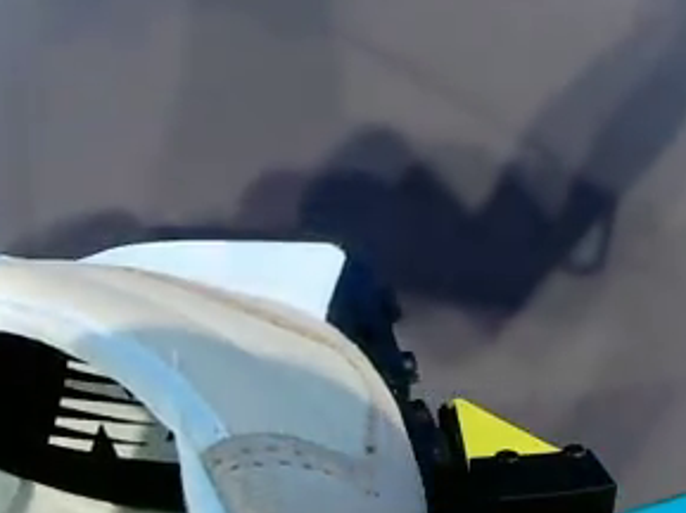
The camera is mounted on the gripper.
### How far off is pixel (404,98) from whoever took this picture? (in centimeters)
36.6 cm

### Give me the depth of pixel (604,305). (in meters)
0.379 m

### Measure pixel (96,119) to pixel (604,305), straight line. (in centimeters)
44.7 cm

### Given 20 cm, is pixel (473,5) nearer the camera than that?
Nope

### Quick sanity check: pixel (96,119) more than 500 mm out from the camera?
Nope

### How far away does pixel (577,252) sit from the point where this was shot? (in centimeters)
37.5 cm

